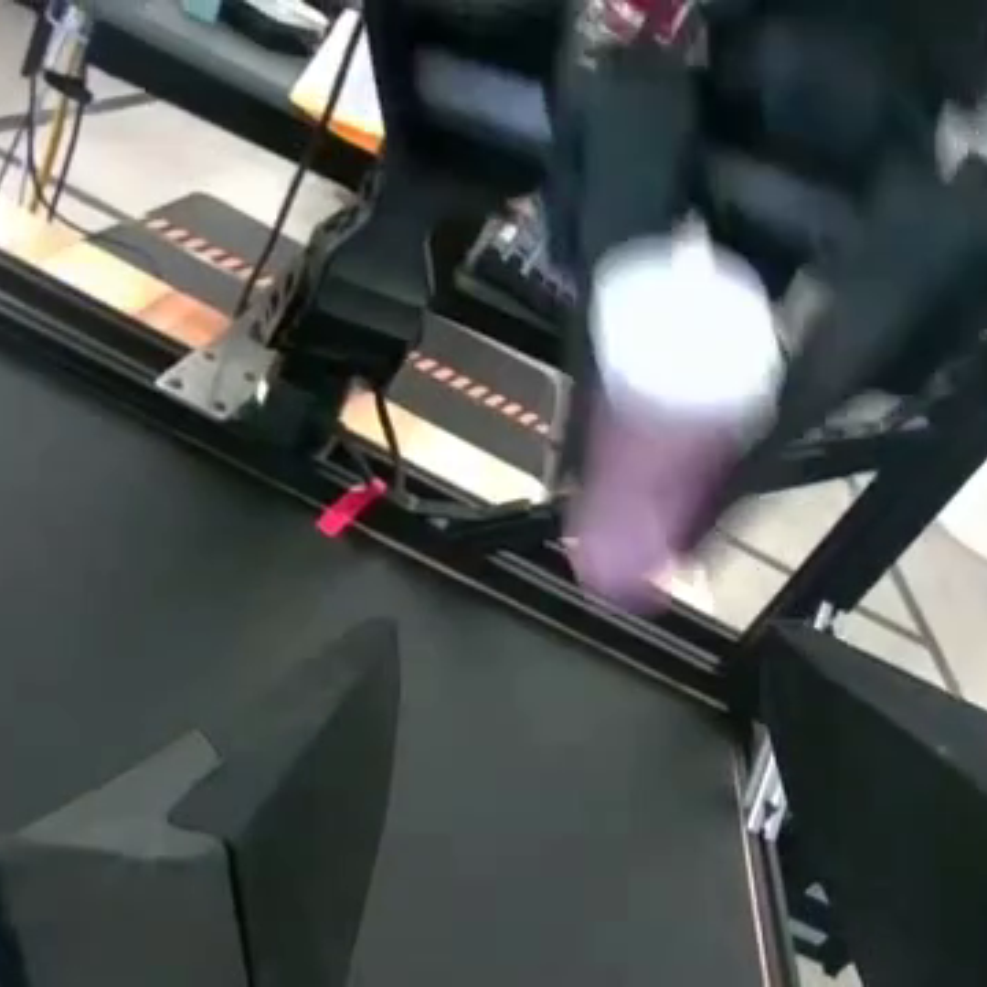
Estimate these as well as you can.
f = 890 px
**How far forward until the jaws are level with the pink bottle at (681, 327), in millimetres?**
30

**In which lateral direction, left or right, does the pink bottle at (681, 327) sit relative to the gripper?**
right

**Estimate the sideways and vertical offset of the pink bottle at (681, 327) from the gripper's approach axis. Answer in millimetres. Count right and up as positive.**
(15, 36)

